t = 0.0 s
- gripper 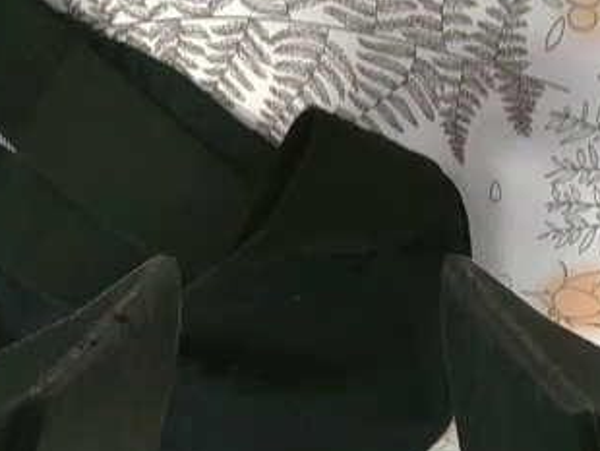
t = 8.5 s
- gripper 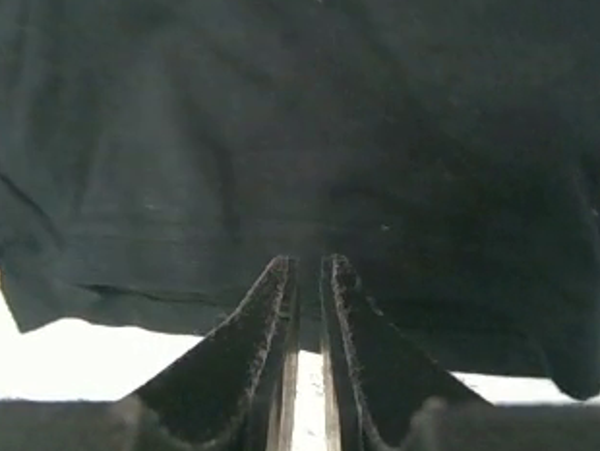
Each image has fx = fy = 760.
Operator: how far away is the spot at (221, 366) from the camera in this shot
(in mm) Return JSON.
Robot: {"estimate_mm": 92}
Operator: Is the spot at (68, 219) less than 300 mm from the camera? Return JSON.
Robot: {"estimate": true}
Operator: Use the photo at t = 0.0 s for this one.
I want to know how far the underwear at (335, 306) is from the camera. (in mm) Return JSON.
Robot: {"estimate_mm": 210}
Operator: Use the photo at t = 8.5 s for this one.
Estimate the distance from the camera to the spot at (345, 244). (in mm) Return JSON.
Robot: {"estimate_mm": 162}
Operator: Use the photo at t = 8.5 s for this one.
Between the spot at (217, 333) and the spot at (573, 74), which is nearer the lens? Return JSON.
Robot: {"estimate": "spot at (217, 333)"}
